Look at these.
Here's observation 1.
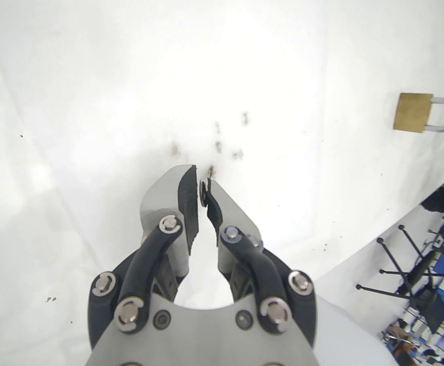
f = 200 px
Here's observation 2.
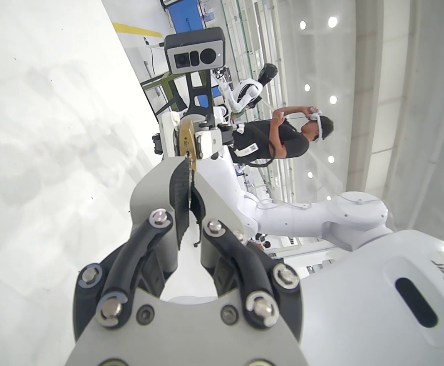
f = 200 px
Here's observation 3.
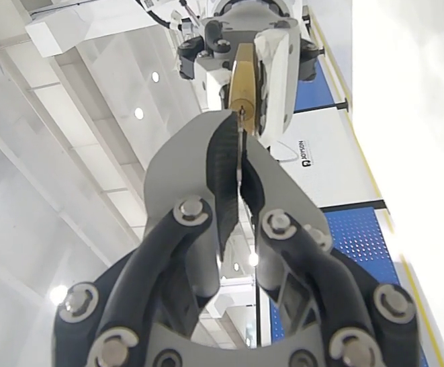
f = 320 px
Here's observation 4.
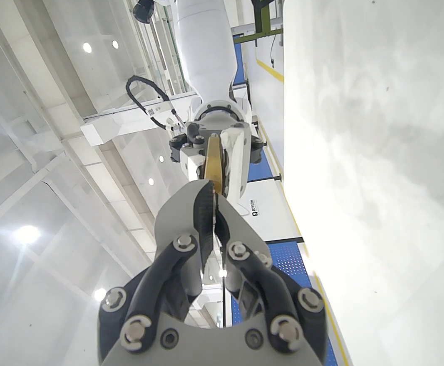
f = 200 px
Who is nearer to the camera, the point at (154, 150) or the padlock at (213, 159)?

the padlock at (213, 159)

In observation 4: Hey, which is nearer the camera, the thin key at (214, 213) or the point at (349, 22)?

the thin key at (214, 213)

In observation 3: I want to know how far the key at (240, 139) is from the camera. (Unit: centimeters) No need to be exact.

roughly 12 cm

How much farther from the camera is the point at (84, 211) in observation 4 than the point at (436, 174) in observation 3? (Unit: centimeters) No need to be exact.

310 cm

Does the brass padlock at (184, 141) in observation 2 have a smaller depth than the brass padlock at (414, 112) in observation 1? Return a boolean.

true

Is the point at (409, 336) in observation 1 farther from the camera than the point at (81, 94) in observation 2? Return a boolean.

true

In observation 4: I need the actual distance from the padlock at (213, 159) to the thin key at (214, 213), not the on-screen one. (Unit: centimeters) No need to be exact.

roughly 4 cm

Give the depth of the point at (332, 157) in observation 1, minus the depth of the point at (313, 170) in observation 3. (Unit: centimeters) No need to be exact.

-278 cm

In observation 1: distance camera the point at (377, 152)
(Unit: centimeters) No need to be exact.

roughly 25 cm

